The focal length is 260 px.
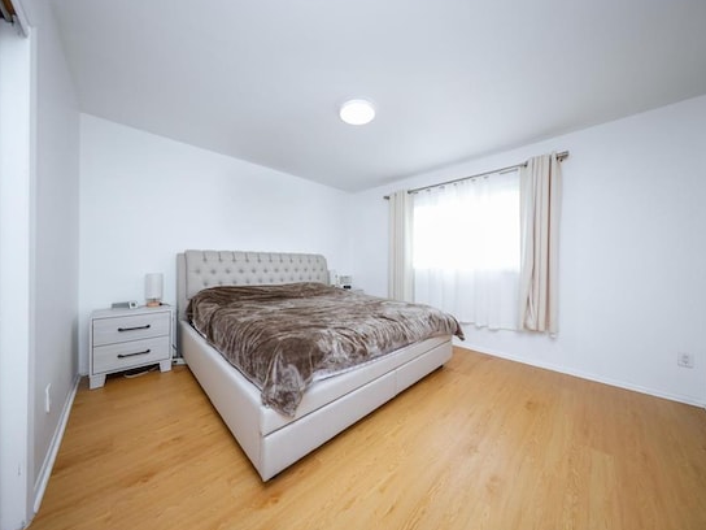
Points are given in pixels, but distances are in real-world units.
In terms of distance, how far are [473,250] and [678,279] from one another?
164 cm

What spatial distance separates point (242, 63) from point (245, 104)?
1.54 feet

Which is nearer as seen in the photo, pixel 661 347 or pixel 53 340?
pixel 53 340

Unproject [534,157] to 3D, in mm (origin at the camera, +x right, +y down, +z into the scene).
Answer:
(1906, -1127, 2660)

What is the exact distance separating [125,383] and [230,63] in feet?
8.79

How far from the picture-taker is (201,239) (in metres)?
3.02

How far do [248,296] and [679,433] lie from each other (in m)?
3.47

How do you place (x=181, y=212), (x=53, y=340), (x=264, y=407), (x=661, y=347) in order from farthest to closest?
(x=181, y=212) → (x=661, y=347) → (x=53, y=340) → (x=264, y=407)

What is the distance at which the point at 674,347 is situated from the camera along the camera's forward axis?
2071 mm

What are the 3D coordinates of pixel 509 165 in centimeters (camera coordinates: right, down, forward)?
(179, -114, 290)

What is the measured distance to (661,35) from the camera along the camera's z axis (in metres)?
1.46

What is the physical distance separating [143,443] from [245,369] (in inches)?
29.7

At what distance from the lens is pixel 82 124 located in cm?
233

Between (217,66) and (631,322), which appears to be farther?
(631,322)

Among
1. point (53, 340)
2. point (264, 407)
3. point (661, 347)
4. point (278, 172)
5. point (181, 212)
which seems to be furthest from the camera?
point (278, 172)

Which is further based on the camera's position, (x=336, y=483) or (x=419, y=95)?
(x=419, y=95)

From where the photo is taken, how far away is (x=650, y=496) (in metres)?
1.19

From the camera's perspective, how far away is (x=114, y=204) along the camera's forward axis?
2.48 meters

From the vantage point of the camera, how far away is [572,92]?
1.95 m

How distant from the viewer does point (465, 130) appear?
2521 millimetres

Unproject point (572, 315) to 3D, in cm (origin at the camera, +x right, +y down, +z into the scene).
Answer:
(221, 50, 254)

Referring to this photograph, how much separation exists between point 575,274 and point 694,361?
98 cm

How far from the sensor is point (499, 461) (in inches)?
55.4
